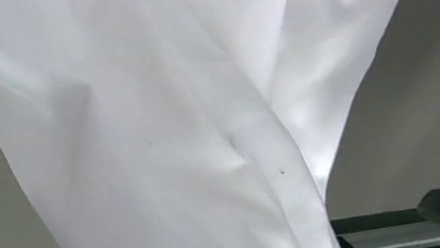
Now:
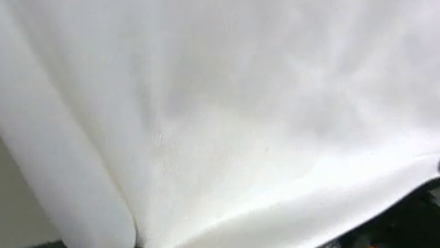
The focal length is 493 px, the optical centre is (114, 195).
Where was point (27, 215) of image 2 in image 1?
out of view
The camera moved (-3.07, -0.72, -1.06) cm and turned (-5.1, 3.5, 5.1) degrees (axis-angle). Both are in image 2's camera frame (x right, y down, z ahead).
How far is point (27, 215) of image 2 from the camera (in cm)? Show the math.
Same point in image 1: out of view, so can't triangulate
Estimated depth ~ 26.0 cm
